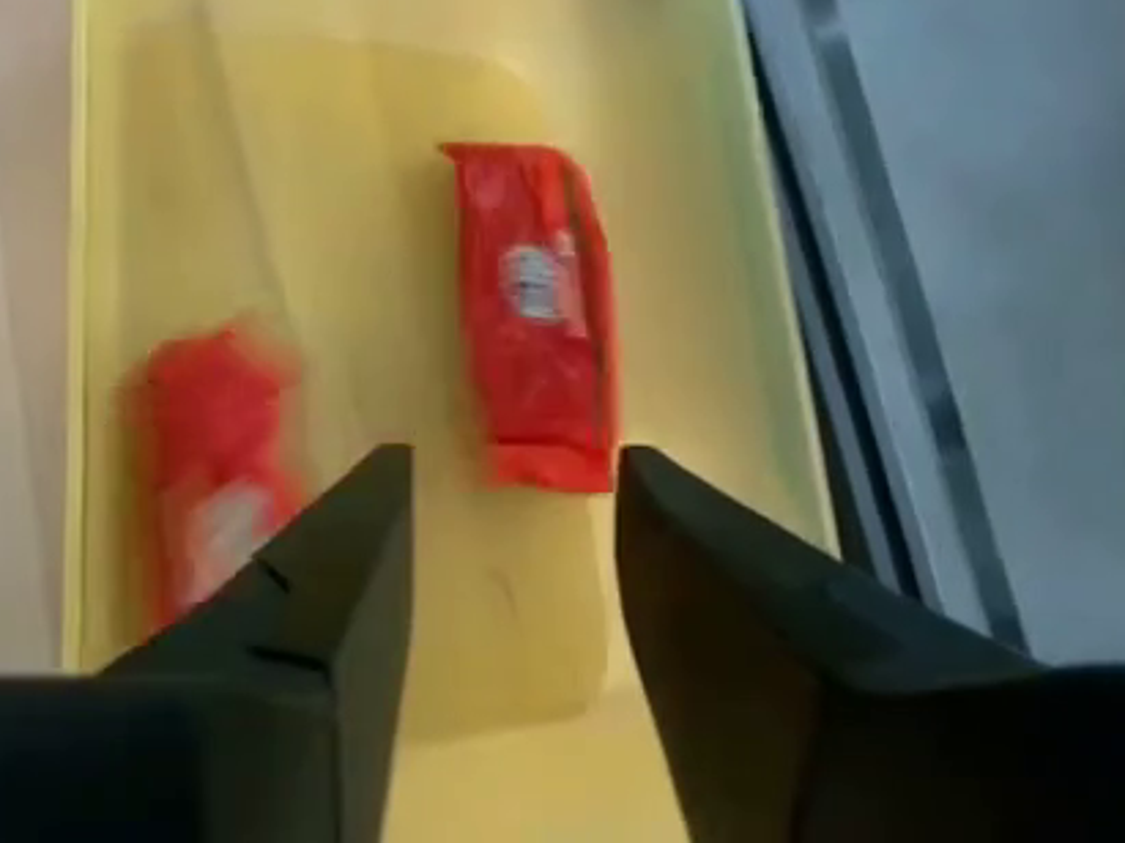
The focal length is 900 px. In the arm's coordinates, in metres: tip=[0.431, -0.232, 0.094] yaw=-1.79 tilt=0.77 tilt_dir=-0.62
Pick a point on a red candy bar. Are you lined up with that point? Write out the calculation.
Red candy bar: pixel (537, 269)
Spot straight below the gripper: (351, 565)
Offset right in the picture ≈ 0.034 m
Offset up in the picture ≈ 0.063 m
Picture right, in the arm's axes = (cos(yaw), sin(yaw)) = (cos(-1.79), sin(-1.79)) = (-0.217, -0.976)
Picture up, in the arm's axes = (-sin(yaw), cos(yaw)) = (0.976, -0.217)
Move = offset right × picture right + offset up × picture up = 0.034 × (-0.217, -0.976) + 0.063 × (0.976, -0.217) = (0.054, -0.047) m
New position = tip + move = (0.431, -0.232) + (0.054, -0.047) = (0.485, -0.279) m
Distance to move = √(0.054² + (-0.047)²) = 0.072 m
Lined up (within 0.02 m)? 0.072 ≥ 0.02, so no
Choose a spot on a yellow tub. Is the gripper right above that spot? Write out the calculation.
Yellow tub: pixel (348, 9)
Spot straight below the gripper: (351, 565)
Offset right in the picture ≈ -0.007 m
Offset up in the picture ≈ 0.135 m
Picture right, in the arm's axes = (cos(yaw), sin(yaw)) = (cos(-1.79), sin(-1.79)) = (-0.217, -0.976)
Picture up, in the arm's axes = (-sin(yaw), cos(yaw)) = (0.976, -0.217)
Move = offset right × picture right + offset up × picture up = -0.007 × (-0.217, -0.976) + 0.135 × (0.976, -0.217) = (0.133, -0.022) m
New position = tip + move = (0.431, -0.232) + (0.133, -0.022) = (0.564, -0.254) m
Distance to move = √(0.133² + (-0.022)²) = 0.135 m
Lined up (within 0.02 m)? 0.135 ≥ 0.02, so no
